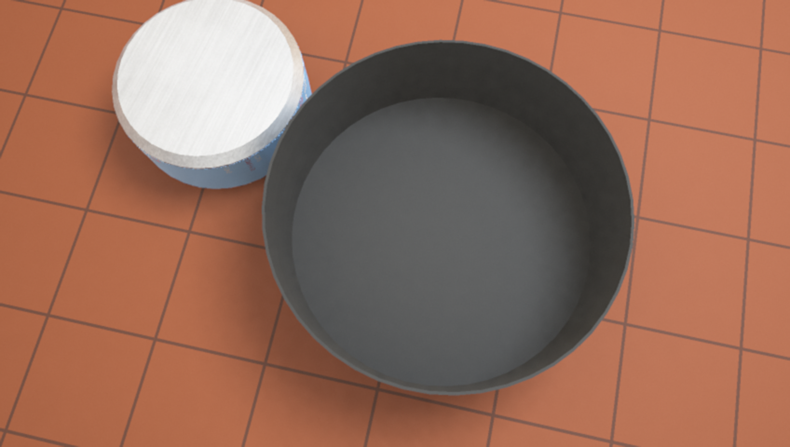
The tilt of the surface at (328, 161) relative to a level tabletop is 0 deg.
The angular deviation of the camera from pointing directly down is 16 deg.
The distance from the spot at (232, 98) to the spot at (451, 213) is 4 inches.
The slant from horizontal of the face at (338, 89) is 86 deg.
